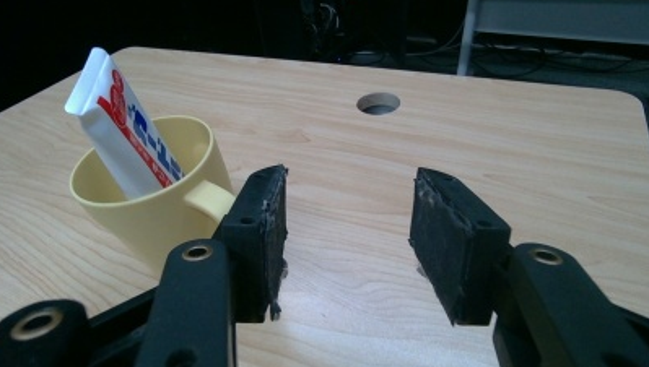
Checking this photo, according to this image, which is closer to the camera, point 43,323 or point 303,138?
point 43,323

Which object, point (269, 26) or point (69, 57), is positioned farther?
point (269, 26)

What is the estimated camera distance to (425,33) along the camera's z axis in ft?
6.29

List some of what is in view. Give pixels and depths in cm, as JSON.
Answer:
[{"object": "toothpaste tube", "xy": [127, 127], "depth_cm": 16.6}, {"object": "yellow mug", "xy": [143, 200], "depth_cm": 18.1}]

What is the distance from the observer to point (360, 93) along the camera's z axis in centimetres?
42.9

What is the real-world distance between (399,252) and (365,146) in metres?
0.13

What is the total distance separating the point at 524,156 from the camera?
0.31m

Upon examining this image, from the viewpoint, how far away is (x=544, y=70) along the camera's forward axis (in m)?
1.61

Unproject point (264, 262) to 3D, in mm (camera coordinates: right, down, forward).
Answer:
(-13, 17, 75)

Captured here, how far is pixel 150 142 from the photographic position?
0.19 metres

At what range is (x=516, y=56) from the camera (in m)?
1.74

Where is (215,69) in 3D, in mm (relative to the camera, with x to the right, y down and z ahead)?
(-168, -177, 541)

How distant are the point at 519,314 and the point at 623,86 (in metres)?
1.86

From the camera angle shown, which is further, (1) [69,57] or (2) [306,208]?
(1) [69,57]

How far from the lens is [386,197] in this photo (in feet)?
0.98

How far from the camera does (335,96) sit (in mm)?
433

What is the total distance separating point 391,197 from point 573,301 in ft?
0.79

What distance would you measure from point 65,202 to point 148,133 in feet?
0.76
